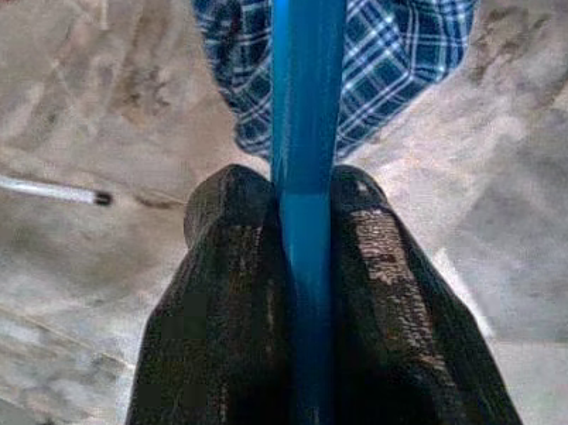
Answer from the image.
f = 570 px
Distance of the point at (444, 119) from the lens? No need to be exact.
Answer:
I'd estimate 106 centimeters.
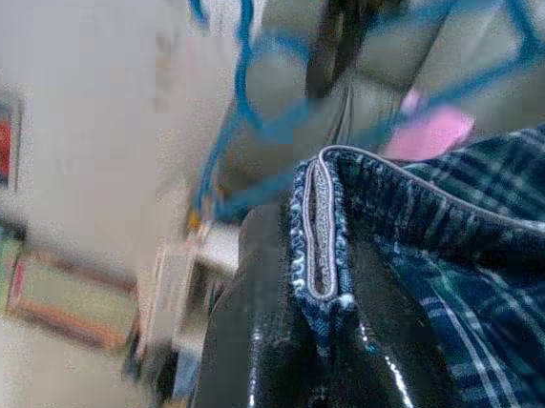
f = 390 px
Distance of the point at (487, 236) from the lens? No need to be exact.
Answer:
I'd estimate 10 centimeters.
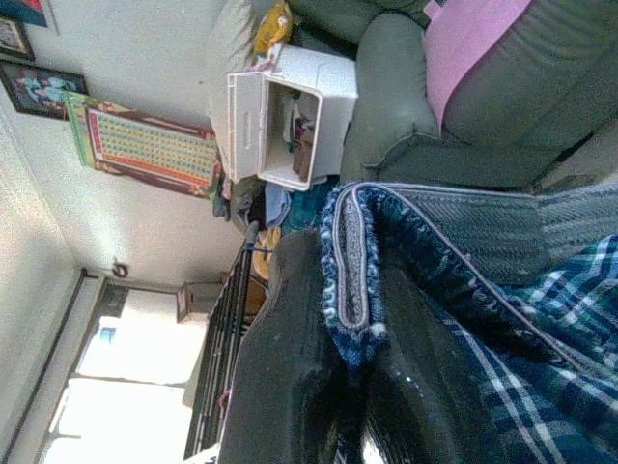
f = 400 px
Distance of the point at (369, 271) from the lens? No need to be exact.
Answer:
I'd estimate 7 centimeters.
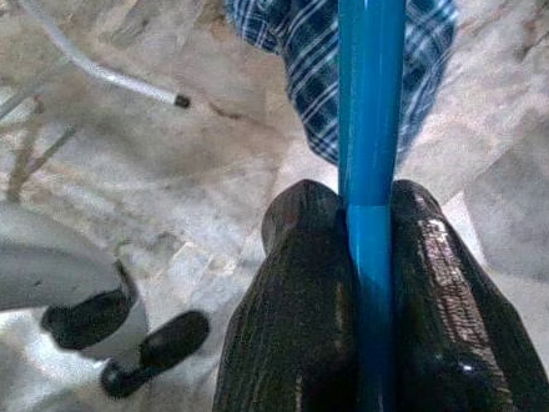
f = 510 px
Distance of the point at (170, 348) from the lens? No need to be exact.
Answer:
I'd estimate 78 centimeters.
